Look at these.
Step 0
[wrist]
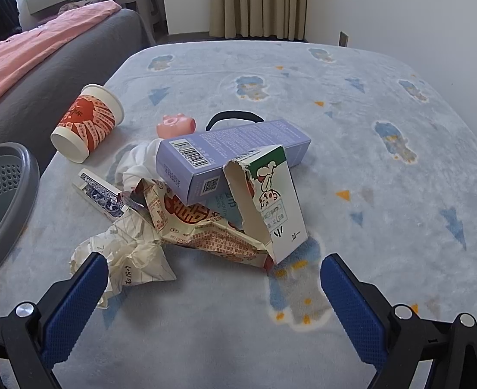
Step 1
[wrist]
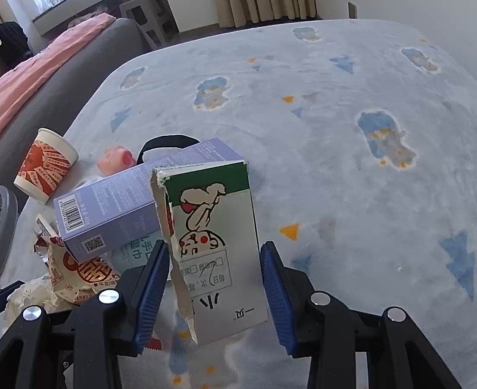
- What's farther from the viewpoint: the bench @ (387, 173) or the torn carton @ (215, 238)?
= bench
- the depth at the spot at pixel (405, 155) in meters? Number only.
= 0.217
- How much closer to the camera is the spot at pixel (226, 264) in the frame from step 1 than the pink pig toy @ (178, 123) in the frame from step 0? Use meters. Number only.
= 0.176
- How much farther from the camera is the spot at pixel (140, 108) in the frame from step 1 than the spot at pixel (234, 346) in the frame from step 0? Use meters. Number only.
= 0.199
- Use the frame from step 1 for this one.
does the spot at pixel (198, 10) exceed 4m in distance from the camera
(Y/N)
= N
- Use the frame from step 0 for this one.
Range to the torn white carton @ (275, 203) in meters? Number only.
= 0.183
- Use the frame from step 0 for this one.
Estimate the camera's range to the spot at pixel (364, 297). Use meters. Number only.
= 0.080
